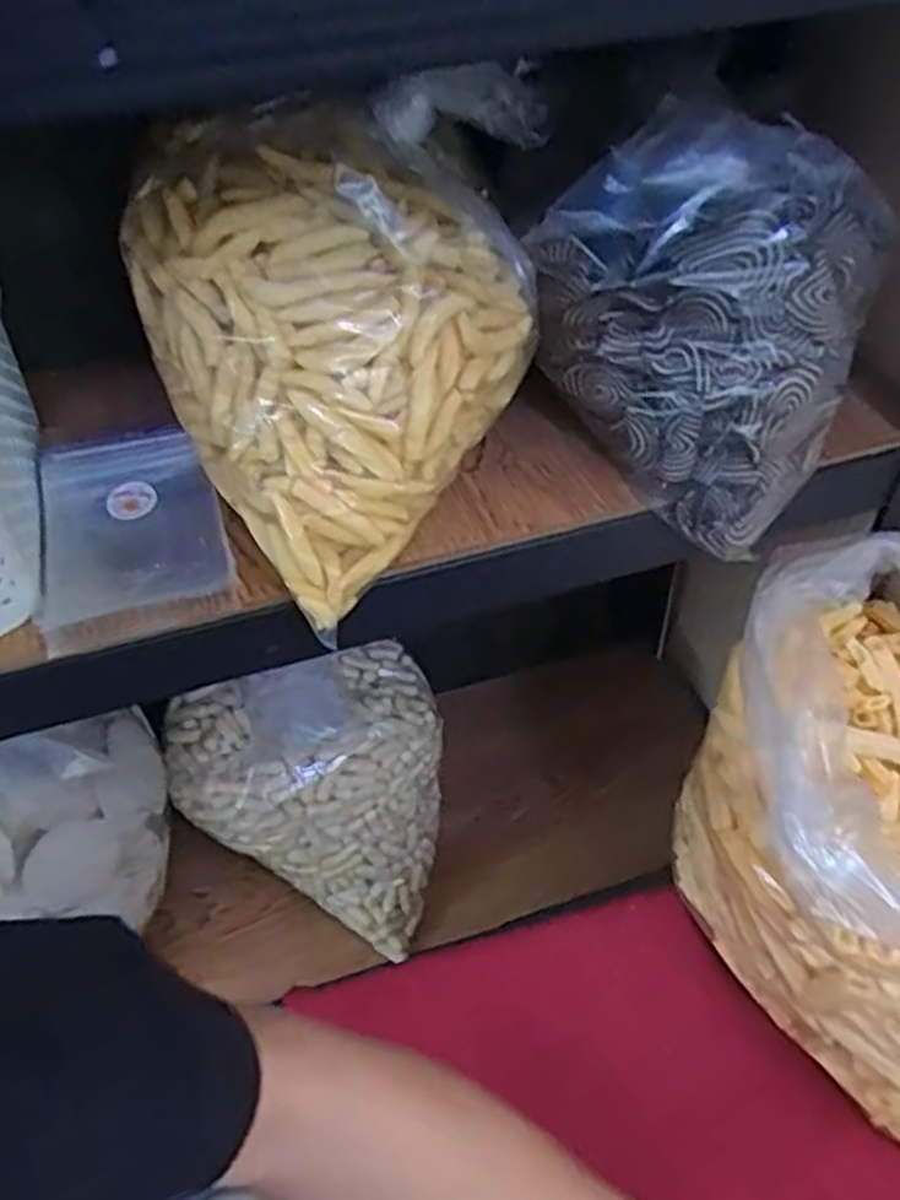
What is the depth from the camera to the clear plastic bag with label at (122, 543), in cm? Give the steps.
Edges: (180, 429), (47, 633)
Physical size parallel to the image plane: about 14.3 cm
Size in pixels = sqrt((180 - 47)^2 + (633 - 429)^2) = 244 px
Focal length: about 870 px
Depth = focal length * physical size / size in pixels = 870 * 14.3 / 244 = 51.0 cm
